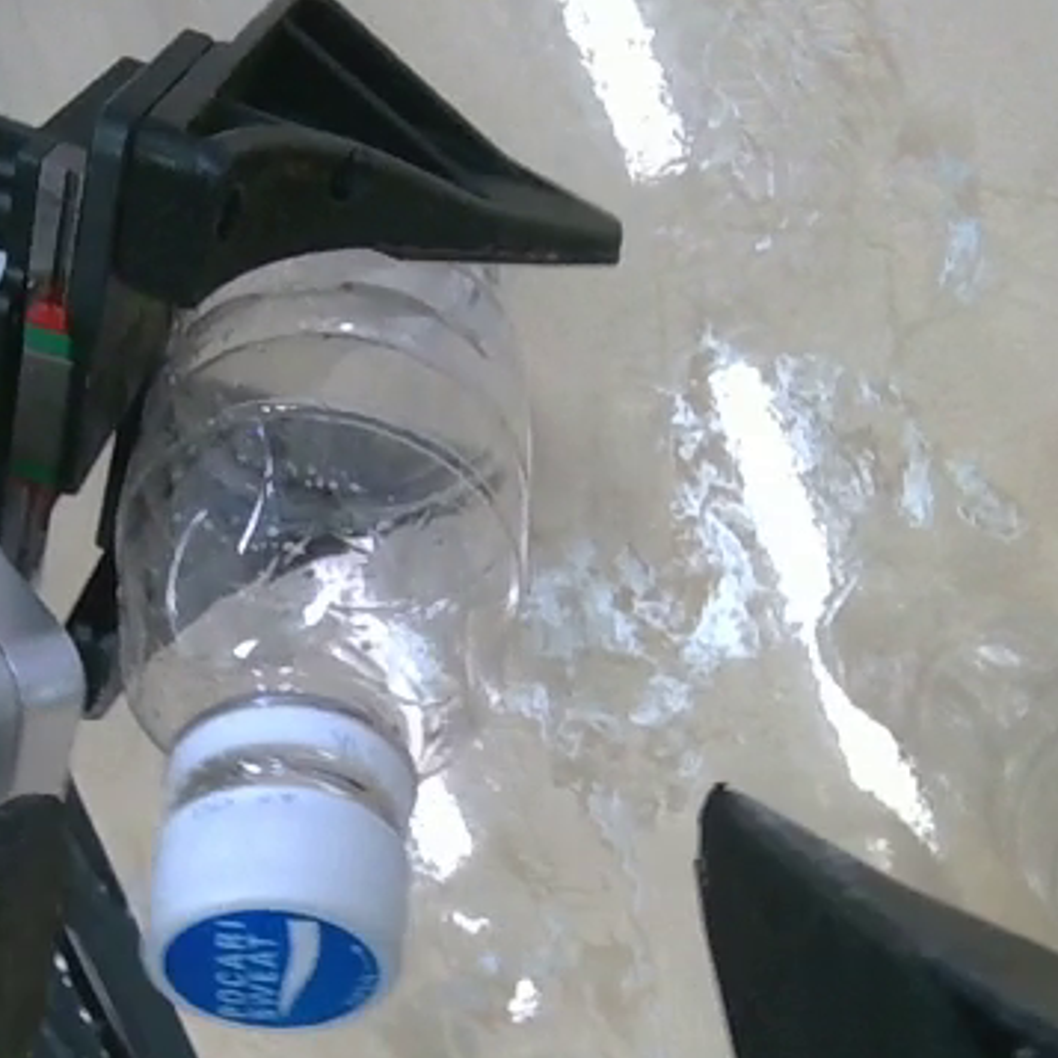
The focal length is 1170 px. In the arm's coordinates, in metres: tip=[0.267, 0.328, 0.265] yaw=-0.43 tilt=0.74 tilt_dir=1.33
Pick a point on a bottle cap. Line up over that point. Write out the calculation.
Bottle cap: at (283, 878)
Where the gripper would land: (377, 807)
Offset right in the image ≈ -0.005 m
Offset up in the image ≈ 0.000 m
Image right, in the arm's axes = (cos(yaw), sin(yaw)) = (cos(-0.43), sin(-0.43)) = (0.909, -0.417)
Image up, in the arm's axes = (-sin(yaw), cos(yaw)) = (0.417, 0.909)
Move = offset right × image right + offset up × image up = -0.005 × (0.909, -0.417) + 0.000 × (0.417, 0.909) = (-0.005, 0.002) m
Target = tip + move = (0.267, 0.328) + (-0.005, 0.002) = (0.262, 0.330) m
Distance to move = √((-0.005)² + 0.002²) = 0.005 m
Lined up before the move (within 0.02 m)? 0.005 < 0.02, so yes
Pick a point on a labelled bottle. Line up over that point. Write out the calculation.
Labelled bottle: at (321, 529)
Where the gripper would land: (377, 807)
Offset right in the image ≈ -0.011 m
Offset up in the image ≈ 0.034 m
Image right, in the arm's axes = (cos(yaw), sin(yaw)) = (cos(-0.43), sin(-0.43)) = (0.909, -0.417)
Image up, in the arm's axes = (-sin(yaw), cos(yaw)) = (0.417, 0.909)
Move = offset right × image right + offset up × image up = -0.011 × (0.909, -0.417) + 0.034 × (0.417, 0.909) = (0.004, 0.035) m
Target = tip + move = (0.267, 0.328) + (0.004, 0.035) = (0.271, 0.363) m
Distance to move = √(0.004² + 0.035²) = 0.035 m
Lined up before the move (within 0.02 m)? 0.035 ≥ 0.02, so no
